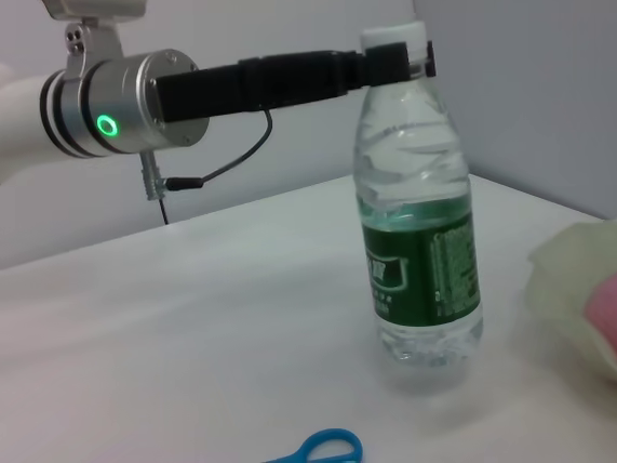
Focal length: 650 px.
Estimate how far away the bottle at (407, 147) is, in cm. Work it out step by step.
Real size ≈ 17.9 cm
Endpoints: (392, 27), (436, 366)
Size in pixels = √((436 − 392)² + (366 − 27)²) = 342 px
Distance from the camera = focal length × real size / size in pixels = 650 × 17.9 / 342 = 34.0 cm
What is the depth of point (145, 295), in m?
0.589
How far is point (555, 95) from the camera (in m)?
0.628
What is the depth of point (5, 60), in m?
0.680
